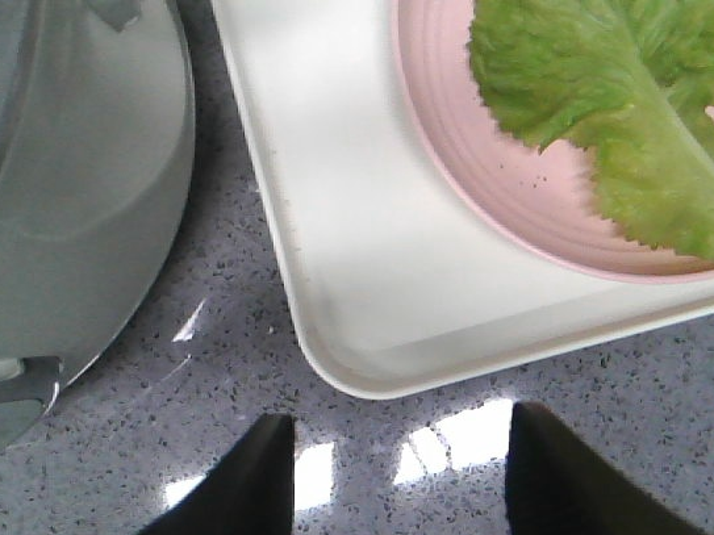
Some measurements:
Operator: Would the NumPy slice img[:, :img.shape[1] // 2] include the pink plate at (x=534, y=196)?
A. yes B. no
Robot: B. no
Operator: Is the pixel column number of the pink plate at (x=534, y=196) lower than that of the image's centre column?
A. no B. yes
Robot: A. no
